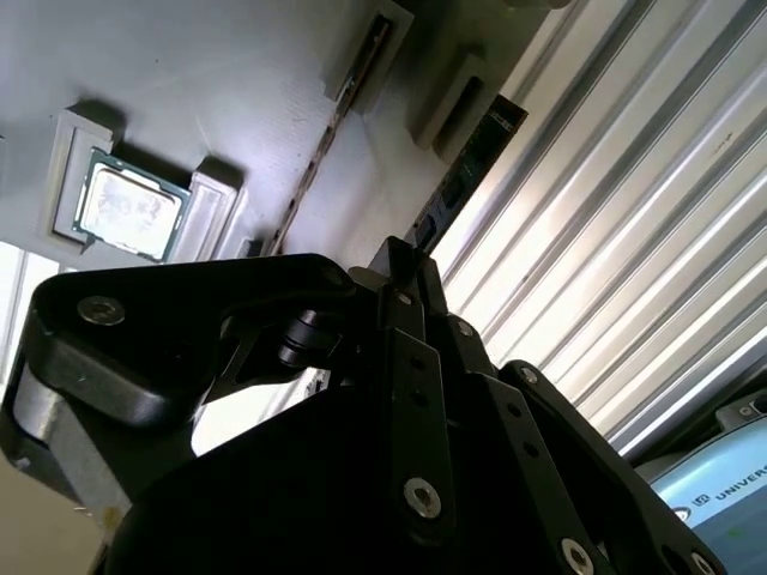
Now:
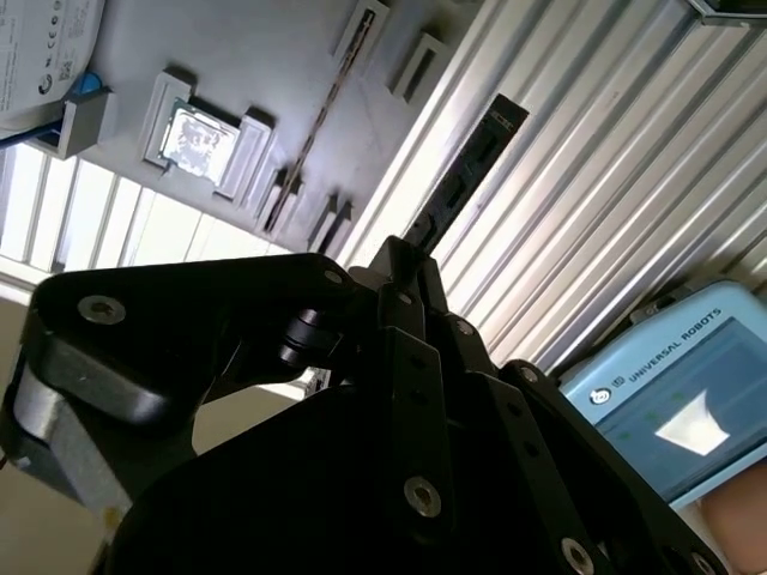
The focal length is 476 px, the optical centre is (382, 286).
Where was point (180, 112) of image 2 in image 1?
[99, 167]
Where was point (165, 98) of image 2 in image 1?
[76, 149]
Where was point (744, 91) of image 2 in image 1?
out of view
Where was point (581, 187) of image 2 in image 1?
[667, 257]
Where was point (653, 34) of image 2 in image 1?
out of view
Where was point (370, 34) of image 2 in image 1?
[384, 54]
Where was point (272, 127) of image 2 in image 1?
[238, 186]
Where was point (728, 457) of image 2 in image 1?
out of view
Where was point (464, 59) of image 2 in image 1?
[519, 87]
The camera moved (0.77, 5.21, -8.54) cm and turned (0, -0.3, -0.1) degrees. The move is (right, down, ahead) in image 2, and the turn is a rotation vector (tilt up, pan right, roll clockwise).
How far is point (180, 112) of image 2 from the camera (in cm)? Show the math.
Same point in image 1: (99, 167)
Lens distortion: small
With the camera's turn undone = (99, 167) rotated by (0, 0.3, 0.1) degrees = (103, 167)
Shift in x = 103 - 180 = -77 px
Pixels from centre = 103 - 382 = -279 px
Depth = (focal length * move right - pixels from centre * move ahead) / shift = (476 * 0.77 - (-279) * (-8.54)) / (-77) = (366.52 - 2382.66) / (-77) = -2016.14 / (-77) = 26.2 cm
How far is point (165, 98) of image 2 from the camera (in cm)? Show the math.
Same point in image 1: (76, 149)
Lens distortion: small
With the camera's turn undone = (76, 149) rotated by (0, 0.3, 0.1) degrees = (80, 149)
Shift in x = 80 - 165 = -85 px
Pixels from centre = 80 - 382 = -302 px
Depth = (focal length * move right - pixels from centre * move ahead) / shift = (476 * 0.77 - (-302) * (-8.54)) / (-85) = (366.52 - 2579.08) / (-85) = -2212.56 / (-85) = 26.0 cm
